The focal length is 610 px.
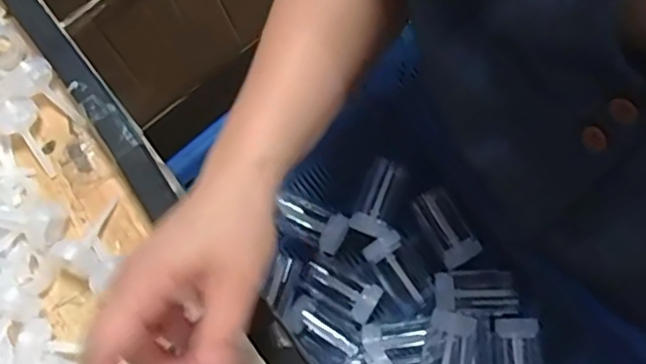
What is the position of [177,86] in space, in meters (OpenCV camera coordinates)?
(-0.169, -0.112, 0.718)

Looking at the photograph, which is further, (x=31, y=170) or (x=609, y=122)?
(x=31, y=170)

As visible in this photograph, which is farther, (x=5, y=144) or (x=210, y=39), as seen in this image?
(x=210, y=39)

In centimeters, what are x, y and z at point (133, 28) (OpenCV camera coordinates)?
(-19.4, -15.8, 63.3)

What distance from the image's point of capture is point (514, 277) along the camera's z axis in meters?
0.503

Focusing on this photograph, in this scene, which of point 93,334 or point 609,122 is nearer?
point 609,122

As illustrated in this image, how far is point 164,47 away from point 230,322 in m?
0.453

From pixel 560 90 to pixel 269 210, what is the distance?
153mm

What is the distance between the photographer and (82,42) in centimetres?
60.6

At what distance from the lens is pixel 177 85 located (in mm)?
716

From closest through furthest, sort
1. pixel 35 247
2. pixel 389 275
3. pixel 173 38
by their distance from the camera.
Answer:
pixel 35 247, pixel 389 275, pixel 173 38

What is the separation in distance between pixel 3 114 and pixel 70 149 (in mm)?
52

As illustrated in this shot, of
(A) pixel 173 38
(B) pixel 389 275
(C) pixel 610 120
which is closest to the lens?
(C) pixel 610 120

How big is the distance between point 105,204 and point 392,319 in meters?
0.247

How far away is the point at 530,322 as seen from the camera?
0.485 metres

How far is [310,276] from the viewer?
1.712 feet

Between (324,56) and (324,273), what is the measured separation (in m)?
0.222

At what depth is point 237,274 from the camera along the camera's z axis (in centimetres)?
30.3

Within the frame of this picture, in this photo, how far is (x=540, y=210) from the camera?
29.4cm

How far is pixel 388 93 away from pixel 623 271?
29.1 cm

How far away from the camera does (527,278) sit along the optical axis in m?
0.494

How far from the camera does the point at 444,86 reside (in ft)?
0.970

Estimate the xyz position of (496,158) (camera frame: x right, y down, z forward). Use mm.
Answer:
(85, -11, 299)
